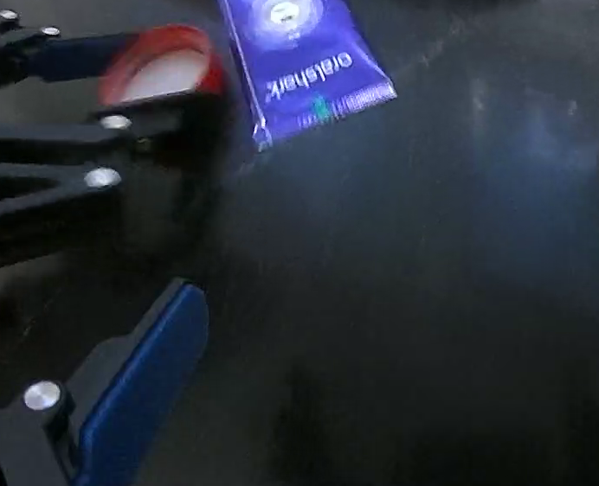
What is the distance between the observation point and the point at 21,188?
0.129 metres

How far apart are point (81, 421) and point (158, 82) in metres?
0.159

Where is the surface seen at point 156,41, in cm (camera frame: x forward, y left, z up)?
(20.8, 6.3, 8.1)

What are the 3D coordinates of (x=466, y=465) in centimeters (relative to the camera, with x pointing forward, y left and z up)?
(12.9, -4.0, -6.1)

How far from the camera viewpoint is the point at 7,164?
0.129 meters

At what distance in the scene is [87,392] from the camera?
0.085 metres

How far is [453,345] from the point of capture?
0.143 m

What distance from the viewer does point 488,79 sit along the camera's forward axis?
175mm

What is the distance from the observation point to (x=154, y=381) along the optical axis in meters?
0.099

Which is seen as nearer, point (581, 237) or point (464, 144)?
point (581, 237)

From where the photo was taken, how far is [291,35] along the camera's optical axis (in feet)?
0.629

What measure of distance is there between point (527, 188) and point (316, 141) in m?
0.074

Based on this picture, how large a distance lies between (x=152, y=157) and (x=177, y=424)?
100 millimetres

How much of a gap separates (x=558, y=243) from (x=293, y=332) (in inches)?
3.28

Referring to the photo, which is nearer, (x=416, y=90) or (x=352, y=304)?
(x=352, y=304)

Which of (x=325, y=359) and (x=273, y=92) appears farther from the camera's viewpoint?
(x=273, y=92)

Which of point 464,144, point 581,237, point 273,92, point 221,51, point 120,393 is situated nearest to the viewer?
point 120,393

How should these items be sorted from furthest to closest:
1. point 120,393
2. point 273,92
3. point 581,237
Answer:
point 273,92
point 581,237
point 120,393

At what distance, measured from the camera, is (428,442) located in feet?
0.441

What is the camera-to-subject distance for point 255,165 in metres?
0.186

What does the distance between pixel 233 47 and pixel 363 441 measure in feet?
0.510

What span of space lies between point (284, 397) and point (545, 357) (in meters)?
0.074

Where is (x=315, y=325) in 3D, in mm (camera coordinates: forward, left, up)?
(157, -4, -24)
